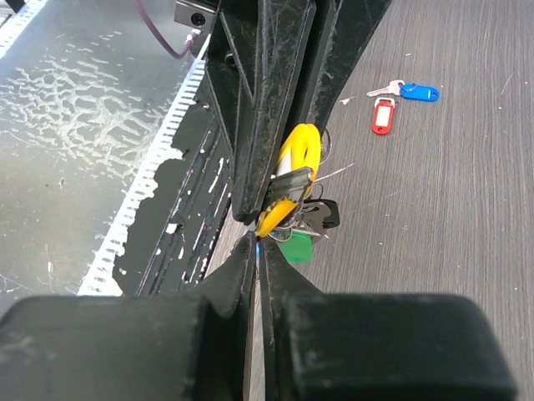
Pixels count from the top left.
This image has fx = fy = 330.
Tell me how much farther the gripper must advance to line up with the blue-tagged key at (410, 91). Reply in plain English.
The blue-tagged key at (410, 91) lies ahead of the gripper tips, along the gripper axis, by 30.2 centimeters.

What's the depth to the red-tagged key at (385, 104)? Reply in plain English.
The red-tagged key at (385, 104) has a depth from the camera of 41.7 centimeters.

How far to the side of the end effector does the red-tagged key at (385, 104) lie? Reply in plain English.
The TCP must translate sideways to align with the red-tagged key at (385, 104), by 15.8 centimeters right.

